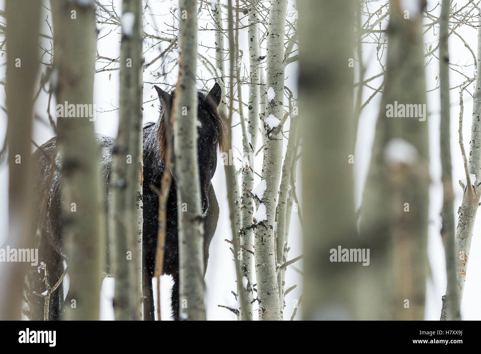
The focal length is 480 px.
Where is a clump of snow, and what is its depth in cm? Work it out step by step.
Location: (400, 152)
Edges: (384, 151), (418, 154)
Apparent size = sqrt((418 - 384)^2 + (154 - 151)^2) = 34 px
True size: about 9.6 cm
Depth = focal length * true size / apparent size = 480 * 9.6 / 34 = 135.5 cm
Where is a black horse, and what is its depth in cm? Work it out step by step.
Location: (150, 202)
Edges: (27, 293), (221, 125)
Apparent size = sqrt((221 - 27)^2 + (293 - 125)^2) = 257 px
True size: about 159.8 cm
Depth = focal length * true size / apparent size = 480 * 159.8 / 257 = 298.5 cm
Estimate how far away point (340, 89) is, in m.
1.312
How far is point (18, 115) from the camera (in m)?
1.377
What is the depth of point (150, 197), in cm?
293.6
